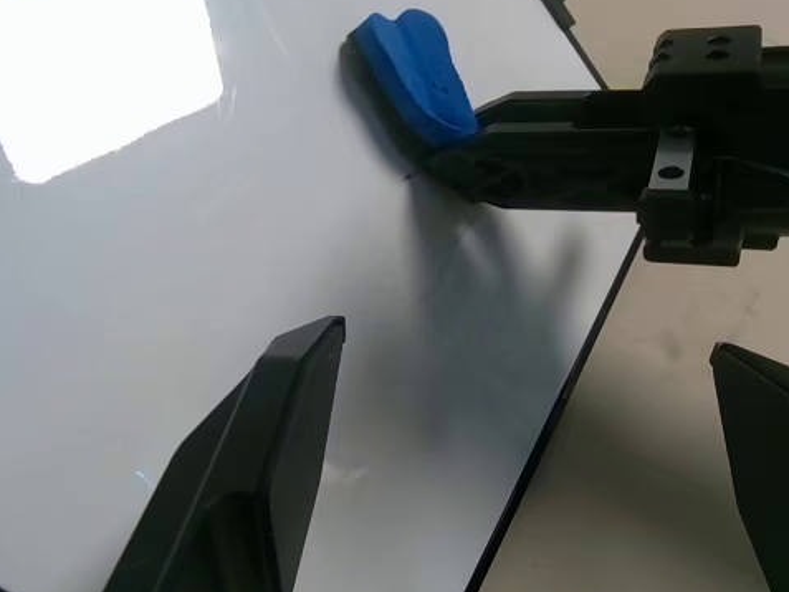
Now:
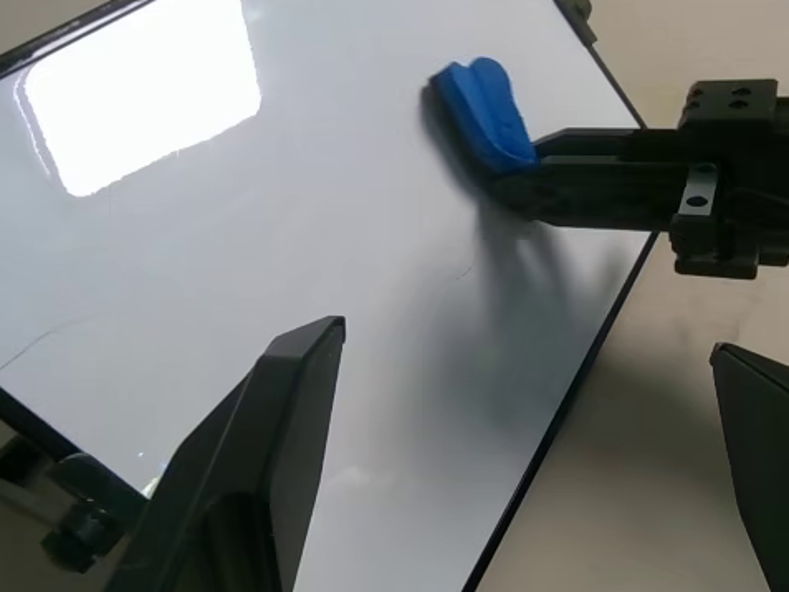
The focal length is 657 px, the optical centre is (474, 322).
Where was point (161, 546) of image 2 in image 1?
on the gripper
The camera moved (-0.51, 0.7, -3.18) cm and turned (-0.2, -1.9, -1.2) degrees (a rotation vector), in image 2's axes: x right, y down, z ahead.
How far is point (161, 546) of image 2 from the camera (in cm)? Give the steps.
Same point in image 1: it moves with the camera, so can't triangulate
Depth by eye ≈ 6.9 cm
